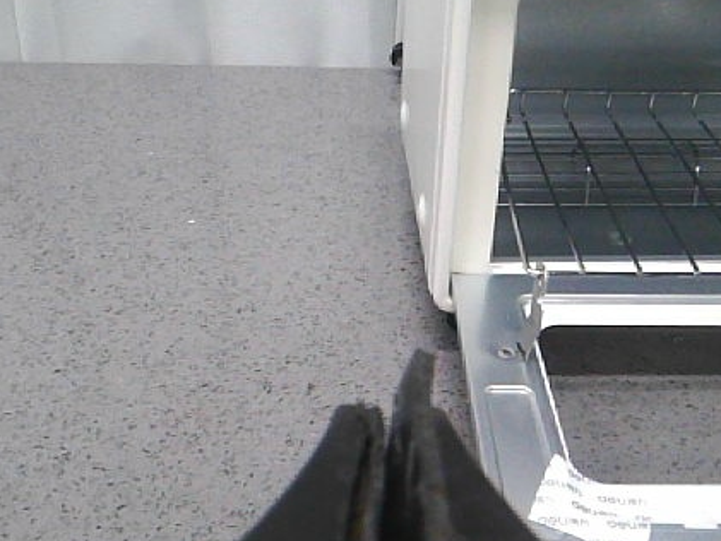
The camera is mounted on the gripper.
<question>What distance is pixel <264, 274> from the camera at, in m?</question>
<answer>around 0.458 m</answer>
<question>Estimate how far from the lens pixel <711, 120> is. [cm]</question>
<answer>around 54.7 cm</answer>
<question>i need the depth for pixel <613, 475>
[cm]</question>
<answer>around 33.4 cm</answer>
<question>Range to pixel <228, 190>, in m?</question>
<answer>around 0.540 m</answer>
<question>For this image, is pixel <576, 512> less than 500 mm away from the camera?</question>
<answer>yes</answer>
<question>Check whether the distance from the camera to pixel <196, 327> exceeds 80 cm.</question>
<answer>no</answer>
